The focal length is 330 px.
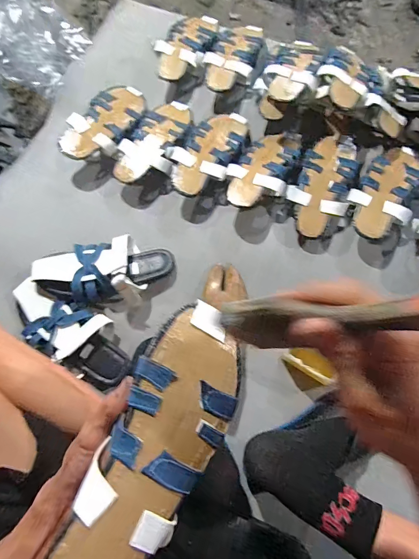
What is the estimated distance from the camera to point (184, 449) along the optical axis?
271mm

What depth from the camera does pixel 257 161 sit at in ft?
2.164

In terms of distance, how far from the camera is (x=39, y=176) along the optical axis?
0.670 metres

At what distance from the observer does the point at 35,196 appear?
660mm

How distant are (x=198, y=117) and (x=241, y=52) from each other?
169mm

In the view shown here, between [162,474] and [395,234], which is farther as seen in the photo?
[395,234]

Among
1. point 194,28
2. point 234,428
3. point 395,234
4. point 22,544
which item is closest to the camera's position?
point 22,544

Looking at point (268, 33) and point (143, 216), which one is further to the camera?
point (268, 33)

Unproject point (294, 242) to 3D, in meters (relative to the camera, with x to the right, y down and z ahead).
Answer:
(0.167, -0.073, 0.649)

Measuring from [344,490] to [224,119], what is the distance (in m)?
0.690

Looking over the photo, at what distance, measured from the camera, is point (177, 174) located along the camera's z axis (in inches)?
25.95

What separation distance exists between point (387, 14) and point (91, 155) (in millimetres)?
789

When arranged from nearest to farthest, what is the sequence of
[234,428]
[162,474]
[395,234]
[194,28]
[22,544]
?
[162,474] < [22,544] < [234,428] < [395,234] < [194,28]

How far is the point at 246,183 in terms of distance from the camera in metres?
0.631

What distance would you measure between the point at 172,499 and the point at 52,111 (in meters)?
0.772

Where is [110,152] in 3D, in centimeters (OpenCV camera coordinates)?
(-20.1, -25.8, 67.4)

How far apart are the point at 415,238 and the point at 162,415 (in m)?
0.591

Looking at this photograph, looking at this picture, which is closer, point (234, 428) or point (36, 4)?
point (234, 428)

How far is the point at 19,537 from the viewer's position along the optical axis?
30.1 cm

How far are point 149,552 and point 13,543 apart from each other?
14.7cm

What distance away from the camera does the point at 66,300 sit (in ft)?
1.903

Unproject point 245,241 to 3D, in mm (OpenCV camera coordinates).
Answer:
(73, -77, 667)

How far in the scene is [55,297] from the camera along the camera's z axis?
58.1 cm
